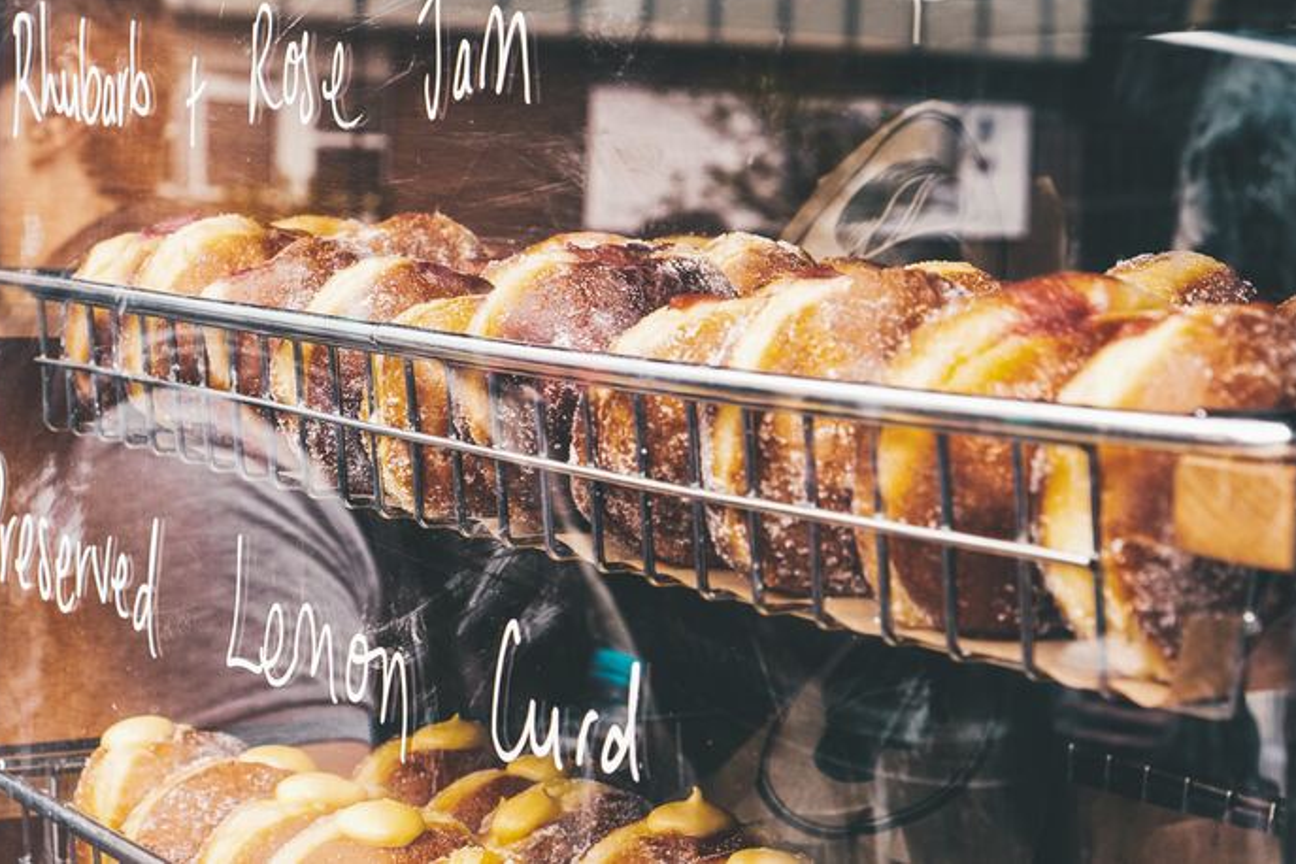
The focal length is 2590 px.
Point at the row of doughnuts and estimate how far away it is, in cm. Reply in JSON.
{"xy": [755, 449], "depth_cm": 80.3}
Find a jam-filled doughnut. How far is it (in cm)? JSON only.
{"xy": [1147, 476], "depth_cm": 69.6}
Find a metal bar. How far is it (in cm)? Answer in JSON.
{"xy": [704, 382], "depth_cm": 79.6}
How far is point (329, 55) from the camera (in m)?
1.075
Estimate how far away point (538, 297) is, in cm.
92.4
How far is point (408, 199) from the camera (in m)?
1.083
